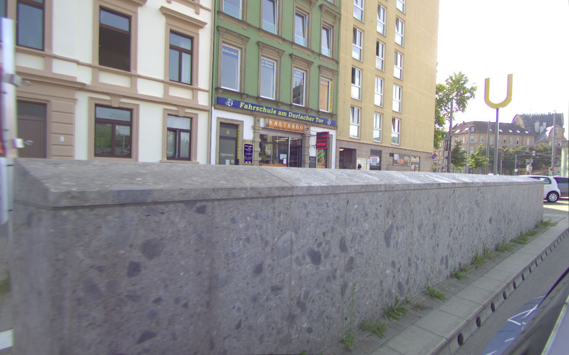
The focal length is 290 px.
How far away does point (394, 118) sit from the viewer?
81.7ft

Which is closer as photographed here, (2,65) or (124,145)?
(2,65)

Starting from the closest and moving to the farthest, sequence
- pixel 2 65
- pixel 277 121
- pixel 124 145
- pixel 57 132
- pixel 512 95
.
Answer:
pixel 2 65, pixel 512 95, pixel 57 132, pixel 124 145, pixel 277 121

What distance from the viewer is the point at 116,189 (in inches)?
55.9

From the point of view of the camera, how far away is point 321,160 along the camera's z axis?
20.2 m

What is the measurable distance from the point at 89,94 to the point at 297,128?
402 inches

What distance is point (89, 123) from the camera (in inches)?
420

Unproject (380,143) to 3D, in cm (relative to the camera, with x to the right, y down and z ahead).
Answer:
(789, -235, 2311)

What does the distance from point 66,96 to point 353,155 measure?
17.1 m

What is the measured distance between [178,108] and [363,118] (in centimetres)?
1365

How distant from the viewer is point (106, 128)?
11.2 m

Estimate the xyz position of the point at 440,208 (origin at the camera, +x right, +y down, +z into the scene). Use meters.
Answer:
(1.96, 0.40, 3.60)

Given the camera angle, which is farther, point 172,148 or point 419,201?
point 172,148

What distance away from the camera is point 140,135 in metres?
11.8

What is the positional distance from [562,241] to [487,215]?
3.42m

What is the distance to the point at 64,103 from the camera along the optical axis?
393 inches

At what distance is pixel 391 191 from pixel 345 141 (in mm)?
17848

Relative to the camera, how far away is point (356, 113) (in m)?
23.0

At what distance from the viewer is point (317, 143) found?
59.2 feet

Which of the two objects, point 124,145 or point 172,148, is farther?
point 172,148

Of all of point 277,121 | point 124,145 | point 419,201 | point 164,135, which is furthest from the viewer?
point 277,121

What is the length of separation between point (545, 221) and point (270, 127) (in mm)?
11925

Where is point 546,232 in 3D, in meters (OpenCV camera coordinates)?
(6.18, 1.32, 6.84)
